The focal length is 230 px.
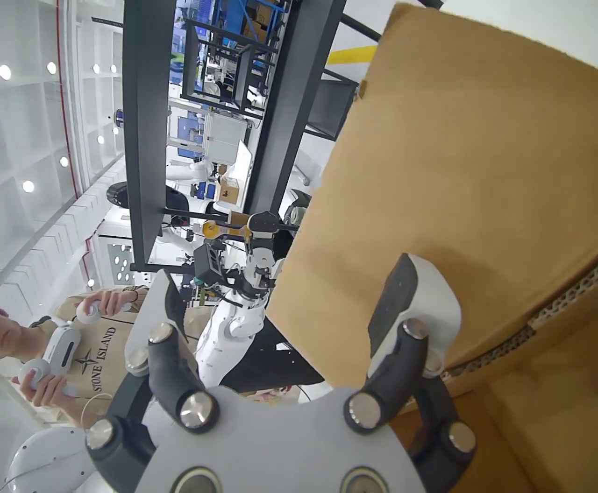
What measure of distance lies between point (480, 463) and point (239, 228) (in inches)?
28.27

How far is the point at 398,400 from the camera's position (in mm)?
60

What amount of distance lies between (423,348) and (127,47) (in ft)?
1.830

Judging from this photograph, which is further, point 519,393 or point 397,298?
point 519,393

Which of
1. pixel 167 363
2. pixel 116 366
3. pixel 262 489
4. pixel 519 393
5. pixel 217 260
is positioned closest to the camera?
pixel 262 489

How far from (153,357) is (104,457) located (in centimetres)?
2.8

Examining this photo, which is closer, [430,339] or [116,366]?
[430,339]

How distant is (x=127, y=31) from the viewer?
333 millimetres

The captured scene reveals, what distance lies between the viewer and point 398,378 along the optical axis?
0.206 feet

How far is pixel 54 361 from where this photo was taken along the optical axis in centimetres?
60.8

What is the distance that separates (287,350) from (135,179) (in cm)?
87.0

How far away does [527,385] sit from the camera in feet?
0.625

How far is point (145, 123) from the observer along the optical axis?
0.462 meters

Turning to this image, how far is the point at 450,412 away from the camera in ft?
0.226

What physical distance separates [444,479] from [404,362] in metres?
0.031

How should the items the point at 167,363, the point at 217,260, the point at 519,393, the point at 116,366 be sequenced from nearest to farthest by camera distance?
the point at 167,363 < the point at 519,393 < the point at 217,260 < the point at 116,366

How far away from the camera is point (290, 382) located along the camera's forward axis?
959mm

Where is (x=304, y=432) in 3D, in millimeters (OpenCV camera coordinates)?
(2, 48, 55)

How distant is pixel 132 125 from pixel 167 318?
483mm

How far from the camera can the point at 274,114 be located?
0.722m

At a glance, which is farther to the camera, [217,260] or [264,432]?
[217,260]

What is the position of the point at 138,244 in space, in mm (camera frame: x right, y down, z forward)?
(-399, 9, 563)

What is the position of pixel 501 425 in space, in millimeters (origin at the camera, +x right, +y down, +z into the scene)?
(206, 182, 201)
